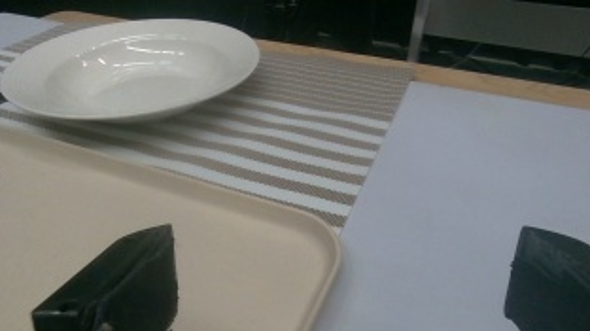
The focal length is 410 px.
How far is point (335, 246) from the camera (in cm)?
22.3
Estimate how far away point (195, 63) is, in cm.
40.1
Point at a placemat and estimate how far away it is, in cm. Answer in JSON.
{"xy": [278, 140], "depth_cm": 32.3}
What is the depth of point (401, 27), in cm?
198.7
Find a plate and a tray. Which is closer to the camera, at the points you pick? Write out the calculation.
Plate: pixel (125, 70), depth ≈ 40.4 cm
Tray: pixel (17, 201), depth ≈ 26.6 cm
Depths: 26.6 < 40.4
Answer: tray
